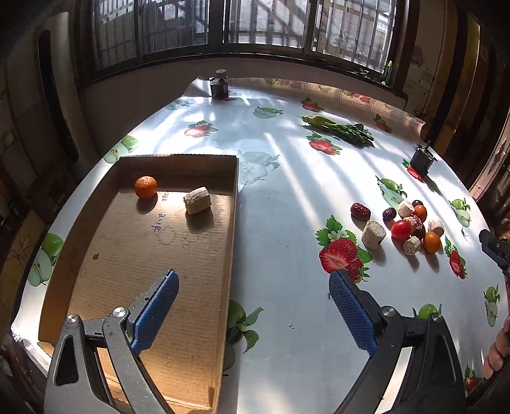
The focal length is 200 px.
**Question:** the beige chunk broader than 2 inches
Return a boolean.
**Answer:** False

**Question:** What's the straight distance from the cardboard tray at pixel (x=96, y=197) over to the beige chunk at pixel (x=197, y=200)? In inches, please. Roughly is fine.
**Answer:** 6

